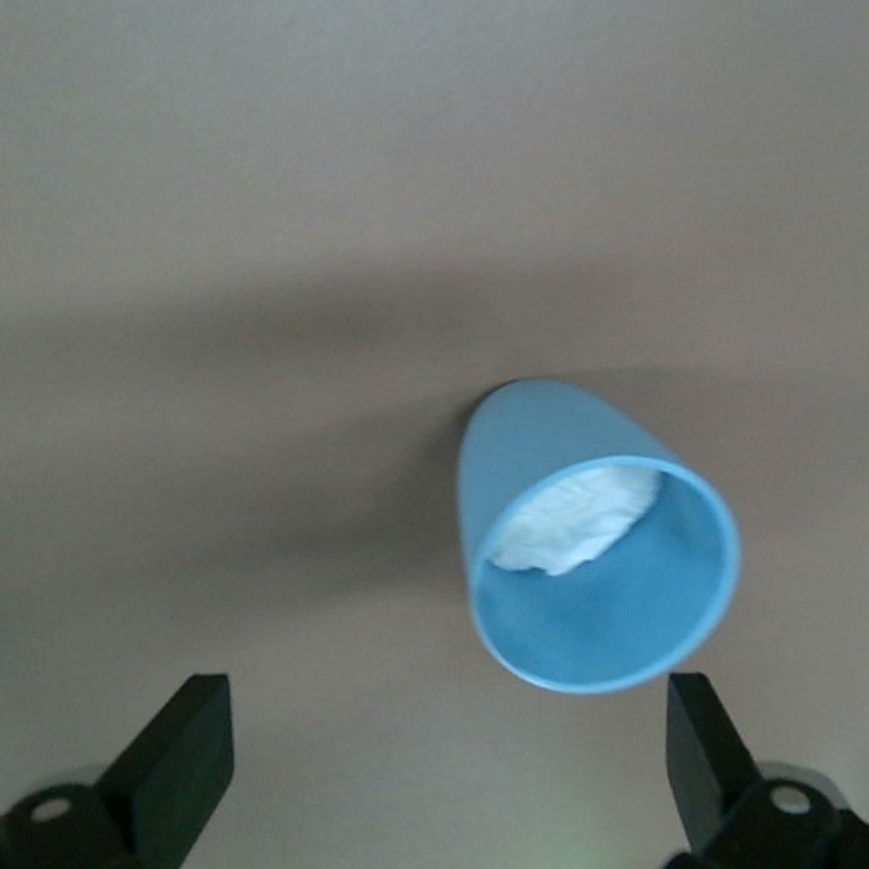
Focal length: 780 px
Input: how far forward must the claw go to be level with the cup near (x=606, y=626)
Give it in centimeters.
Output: 8.8 cm more.
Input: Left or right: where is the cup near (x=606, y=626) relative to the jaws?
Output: Going by the photo, right.
